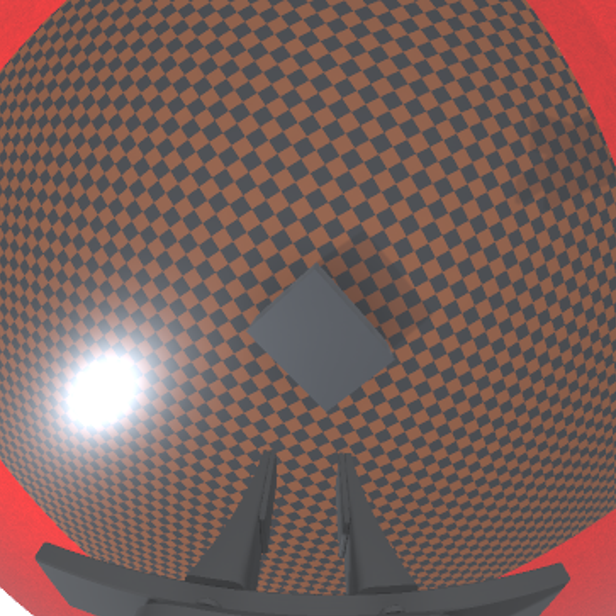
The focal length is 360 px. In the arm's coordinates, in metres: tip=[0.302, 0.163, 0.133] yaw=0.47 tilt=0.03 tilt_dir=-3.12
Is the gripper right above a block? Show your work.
Block: at (321, 338)
Spot straight below the gripper: (316, 345)
Gap right in the picture ≈ 0.002 m
Gap up in the picture ≈ 0.004 m
Picture right, in the arm's axes = (cos(yaw), sin(yaw)) = (cos(0.47), sin(0.47)) = (0.892, 0.453)
Picture up, in the arm's axes = (-sin(yaw), cos(yaw)) = (-0.453, 0.892)
Move = gap right × picture right + gap up × picture up = 0.002 × (0.892, 0.453) + 0.004 × (-0.453, 0.892) = (0.000, 0.004) m
Target = tip + move = (0.302, 0.163) + (0.000, 0.004) = (0.302, 0.167) m
Length of the move = √(0.000² + 0.004²) = 0.004 m
Lined up (within 0.02 m)? 0.004 < 0.02, so yes
